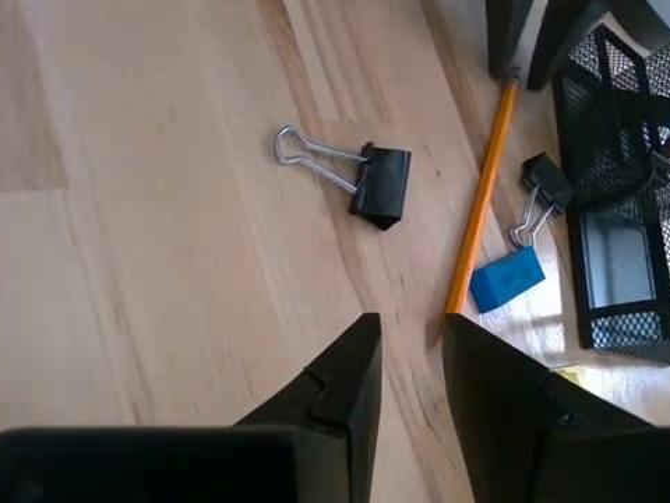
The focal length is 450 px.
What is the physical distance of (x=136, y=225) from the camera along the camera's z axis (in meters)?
0.145

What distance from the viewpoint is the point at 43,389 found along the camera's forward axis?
12.3cm

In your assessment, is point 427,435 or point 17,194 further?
point 427,435

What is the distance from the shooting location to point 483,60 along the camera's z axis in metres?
0.261

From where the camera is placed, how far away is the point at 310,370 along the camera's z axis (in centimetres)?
7.5

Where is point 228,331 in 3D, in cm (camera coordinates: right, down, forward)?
(-3.4, 2.6, 15.0)

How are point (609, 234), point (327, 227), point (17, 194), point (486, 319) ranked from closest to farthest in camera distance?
point (17, 194) < point (327, 227) < point (486, 319) < point (609, 234)

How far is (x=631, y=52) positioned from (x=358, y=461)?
1.113 feet

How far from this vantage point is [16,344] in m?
0.123

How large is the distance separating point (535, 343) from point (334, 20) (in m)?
0.184

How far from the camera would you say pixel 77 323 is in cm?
13.0

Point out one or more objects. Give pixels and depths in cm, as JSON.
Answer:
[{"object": "pencil", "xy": [482, 196], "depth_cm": 22.5}]

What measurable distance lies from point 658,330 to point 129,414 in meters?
0.237

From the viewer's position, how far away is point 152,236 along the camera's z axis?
0.146 meters

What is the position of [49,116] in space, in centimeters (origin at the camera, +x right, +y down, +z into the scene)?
(-8.4, -4.0, 14.1)

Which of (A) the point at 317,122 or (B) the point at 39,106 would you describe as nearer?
(B) the point at 39,106

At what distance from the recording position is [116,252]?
140 mm

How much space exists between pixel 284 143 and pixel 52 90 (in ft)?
0.244
